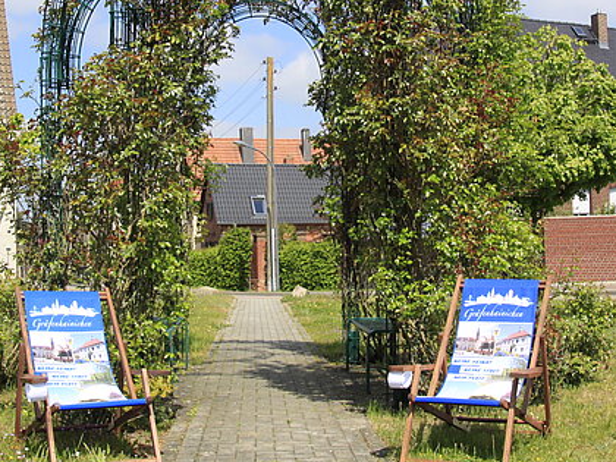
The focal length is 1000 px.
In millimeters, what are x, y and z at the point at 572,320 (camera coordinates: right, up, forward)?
(2457, -827, 9248)

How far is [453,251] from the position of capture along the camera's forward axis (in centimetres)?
813

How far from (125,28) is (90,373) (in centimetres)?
303

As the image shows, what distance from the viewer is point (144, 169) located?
26.0 feet

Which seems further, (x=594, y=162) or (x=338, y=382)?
(x=594, y=162)

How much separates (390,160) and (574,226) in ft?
83.0

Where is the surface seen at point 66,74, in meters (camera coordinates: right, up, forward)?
(-2.21, 1.44, 9.13)

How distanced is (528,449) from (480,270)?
1872 millimetres

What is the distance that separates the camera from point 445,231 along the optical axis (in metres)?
8.21

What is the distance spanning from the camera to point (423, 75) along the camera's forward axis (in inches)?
318

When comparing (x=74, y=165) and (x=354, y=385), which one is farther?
(x=354, y=385)

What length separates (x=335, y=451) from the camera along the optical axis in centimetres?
710

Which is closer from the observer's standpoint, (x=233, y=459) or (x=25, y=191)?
(x=233, y=459)

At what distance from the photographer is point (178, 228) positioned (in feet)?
26.0

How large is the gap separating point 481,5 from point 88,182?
4.04m

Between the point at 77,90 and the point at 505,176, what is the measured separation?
4074 mm

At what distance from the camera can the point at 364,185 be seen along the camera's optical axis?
894 centimetres

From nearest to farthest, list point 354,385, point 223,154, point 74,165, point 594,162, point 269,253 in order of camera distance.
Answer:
1. point 74,165
2. point 354,385
3. point 594,162
4. point 269,253
5. point 223,154

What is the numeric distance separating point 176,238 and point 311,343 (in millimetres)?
6781

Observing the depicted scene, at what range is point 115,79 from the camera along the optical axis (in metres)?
7.71

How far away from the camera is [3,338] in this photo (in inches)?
336

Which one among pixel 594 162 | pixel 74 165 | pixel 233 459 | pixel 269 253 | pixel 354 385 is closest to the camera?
pixel 233 459

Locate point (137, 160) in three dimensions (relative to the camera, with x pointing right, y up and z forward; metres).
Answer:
(-1.35, 0.56, 7.90)
